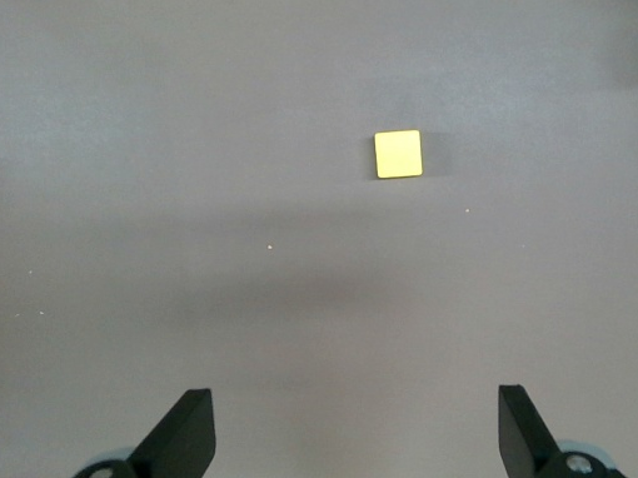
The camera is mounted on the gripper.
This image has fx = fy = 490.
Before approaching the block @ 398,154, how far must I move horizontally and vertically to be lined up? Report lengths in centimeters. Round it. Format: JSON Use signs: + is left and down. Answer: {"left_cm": -3, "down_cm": -9}
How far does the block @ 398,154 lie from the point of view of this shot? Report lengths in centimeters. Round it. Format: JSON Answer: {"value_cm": 54}
